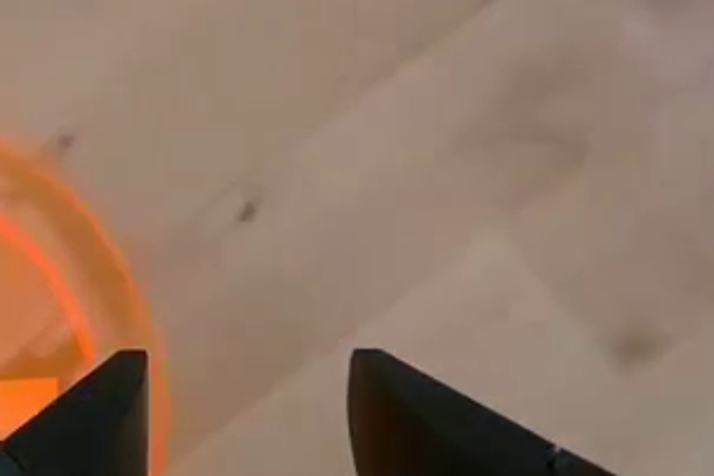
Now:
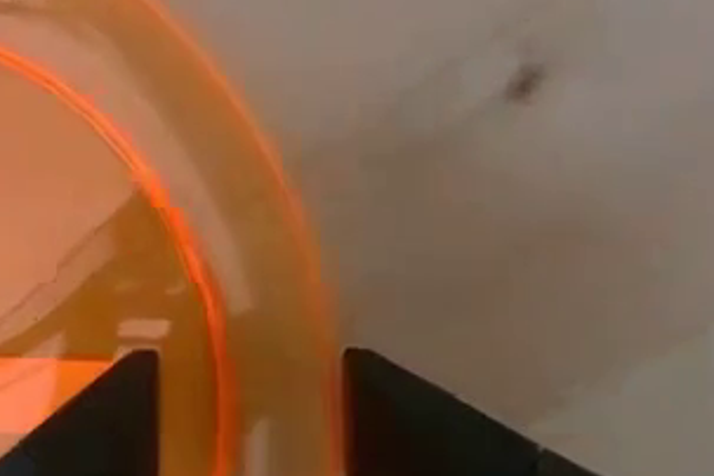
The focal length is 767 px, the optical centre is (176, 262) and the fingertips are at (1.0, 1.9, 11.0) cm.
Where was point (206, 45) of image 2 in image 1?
[78, 196]
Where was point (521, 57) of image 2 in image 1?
[247, 197]
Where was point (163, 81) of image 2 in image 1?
[54, 216]
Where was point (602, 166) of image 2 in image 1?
[289, 251]
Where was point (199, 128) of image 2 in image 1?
[75, 241]
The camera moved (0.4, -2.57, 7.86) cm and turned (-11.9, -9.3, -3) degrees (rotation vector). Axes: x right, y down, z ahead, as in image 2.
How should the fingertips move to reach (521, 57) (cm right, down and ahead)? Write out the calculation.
Same point in image 1: (247, 197)
Lens distortion: small
With the camera's turn undone = (247, 197) rotated by (11.9, 9.3, 3) degrees = (390, 34)
Disparity in x = 390 - 521 = -131 px
Pixels from centre = 390 - 176 = 214 px
Depth = (focal length * move right - pixels from centre * move ahead) / disparity = (767 * 0.4 - 214 * 7.86) / (-131) = (306.8 - 1682.04) / (-131) = -1375.24 / (-131) = 10.5 cm
Right of the camera = (x - centre x) * depth / focal length = (521 - 176) * 10.5 / 767 = 4.7 cm
Down from the camera = (y - centre y) * depth / focal length = (57 - 262) * 10.5 / 767 = -2.8 cm
Offset = (right, down, depth) - fingertips = (4.7, -2.8, 10.5) - (1.0, 1.9, 11.0) = (3.7, -4.7, -0.5) cm
Between the fingers? no
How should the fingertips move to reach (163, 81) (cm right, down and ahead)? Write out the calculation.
Same point in image 1: (54, 216)
Lens distortion: small, but the point shifts too little to triangulate reliably
Estimated depth ~ 10.6 cm
Right of the camera = (x - centre x) * depth / focal length = (163 - 176) * 10.6 / 767 = -0.2 cm
Down from the camera = (y - centre y) * depth / focal length = (81 - 262) * 10.6 / 767 = -2.5 cm
Offset = (right, down, depth) - fingertips = (-0.2, -2.5, 10.6) - (1.0, 1.9, 11.0) = (-1.2, -4.4, -0.4) cm
Between the fingers? no
